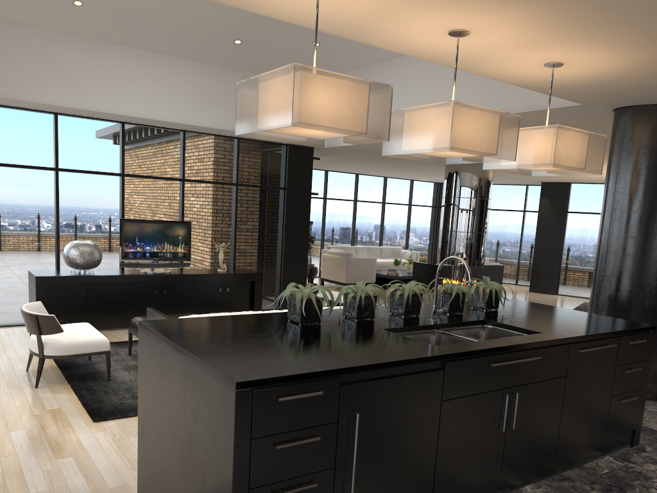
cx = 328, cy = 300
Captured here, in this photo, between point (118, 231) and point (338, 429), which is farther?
point (118, 231)

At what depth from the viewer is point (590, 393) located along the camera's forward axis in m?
3.47

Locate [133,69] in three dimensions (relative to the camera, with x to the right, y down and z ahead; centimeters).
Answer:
(-243, -289, 707)

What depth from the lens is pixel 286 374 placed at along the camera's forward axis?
2179 millimetres

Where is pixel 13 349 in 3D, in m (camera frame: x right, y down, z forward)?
(-3.47, 0.54, 6.23)

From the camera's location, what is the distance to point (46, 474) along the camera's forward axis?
348cm

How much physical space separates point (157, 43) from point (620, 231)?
5.69 m

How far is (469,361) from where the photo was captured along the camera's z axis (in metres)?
2.77

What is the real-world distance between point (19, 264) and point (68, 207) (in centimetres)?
96

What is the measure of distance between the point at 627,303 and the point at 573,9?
9.83 feet

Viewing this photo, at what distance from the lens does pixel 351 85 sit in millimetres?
2521

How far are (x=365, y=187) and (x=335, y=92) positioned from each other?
12924 mm

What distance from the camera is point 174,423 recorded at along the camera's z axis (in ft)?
8.54

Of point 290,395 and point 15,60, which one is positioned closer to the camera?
point 290,395

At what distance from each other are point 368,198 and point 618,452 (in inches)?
479

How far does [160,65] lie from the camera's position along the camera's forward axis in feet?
23.7

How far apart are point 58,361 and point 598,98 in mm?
5615

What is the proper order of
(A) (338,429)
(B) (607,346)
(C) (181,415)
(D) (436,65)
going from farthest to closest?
(D) (436,65) → (B) (607,346) → (C) (181,415) → (A) (338,429)

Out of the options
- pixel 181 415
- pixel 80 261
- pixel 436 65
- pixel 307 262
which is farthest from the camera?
pixel 307 262

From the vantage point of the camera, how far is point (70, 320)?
7072 millimetres

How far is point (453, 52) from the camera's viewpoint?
11.8 feet

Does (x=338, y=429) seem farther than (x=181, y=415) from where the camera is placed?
No

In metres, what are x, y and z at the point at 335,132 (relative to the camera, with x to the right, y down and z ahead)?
(0.03, -0.75, 2.51)
